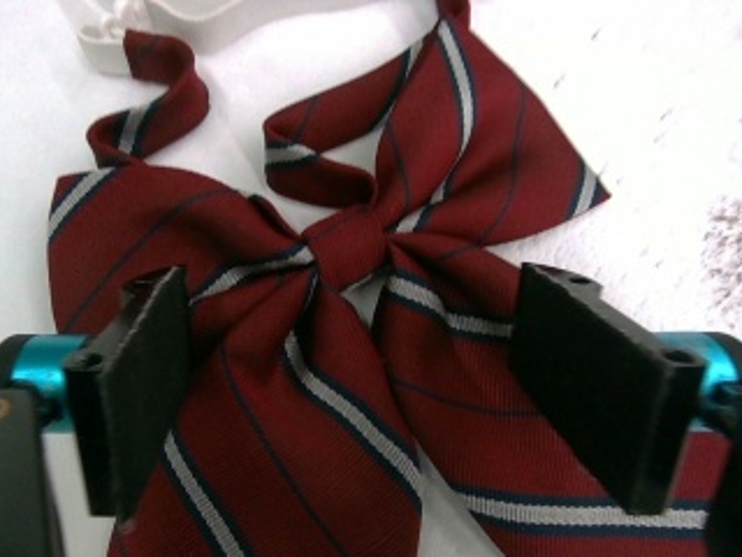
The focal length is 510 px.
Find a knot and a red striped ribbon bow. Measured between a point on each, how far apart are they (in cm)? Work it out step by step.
Knot: at (344, 237), depth ≈ 9.4 cm
Red striped ribbon bow: at (330, 395), depth ≈ 9.1 cm
Difference across the image ≈ 2.9 cm
Depth difference = 9.4 - 9.1 = 0.3 cm
Total distance = √(difference across the image² + depth difference²) = √(2.9² + 0.3²) = 2.9 cm
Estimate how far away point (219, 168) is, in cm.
12.9
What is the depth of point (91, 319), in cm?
9.8
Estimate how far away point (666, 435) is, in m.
0.062
